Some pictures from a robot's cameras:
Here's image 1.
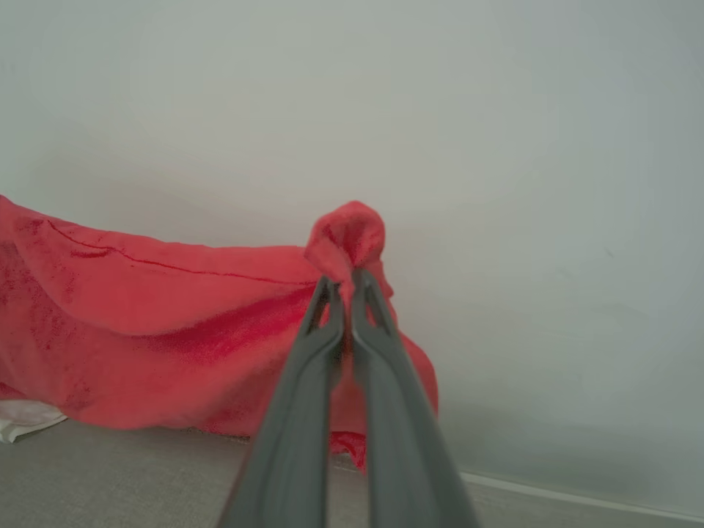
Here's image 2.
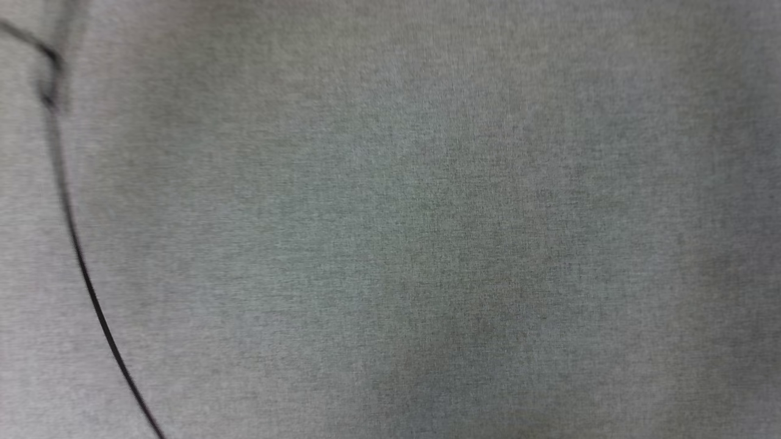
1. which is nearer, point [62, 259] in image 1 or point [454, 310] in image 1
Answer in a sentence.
Comparing point [62, 259] in image 1 with point [454, 310] in image 1, the nearer to the camera is point [62, 259] in image 1.
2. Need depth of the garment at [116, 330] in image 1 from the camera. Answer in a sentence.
The garment at [116, 330] in image 1 sits 6.8 inches from the camera.
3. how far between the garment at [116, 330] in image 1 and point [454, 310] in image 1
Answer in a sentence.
The estimated distance from point [454, 310] in image 1 to the garment at [116, 330] in image 1 is 10.8 inches.
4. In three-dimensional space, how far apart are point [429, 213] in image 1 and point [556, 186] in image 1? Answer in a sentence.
The distance separating point [429, 213] in image 1 and point [556, 186] in image 1 is roughly 3.7 inches.
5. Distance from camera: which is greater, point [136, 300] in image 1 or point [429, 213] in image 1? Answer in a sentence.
Between point [429, 213] in image 1 and point [136, 300] in image 1, the one that lies farther from the camera is point [429, 213] in image 1.
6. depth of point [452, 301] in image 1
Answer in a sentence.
The range from the camera to point [452, 301] in image 1 is 13.3 inches.
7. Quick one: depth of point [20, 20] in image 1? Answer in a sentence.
The distance between the camera and point [20, 20] in image 1 comes out to 10.4 inches.
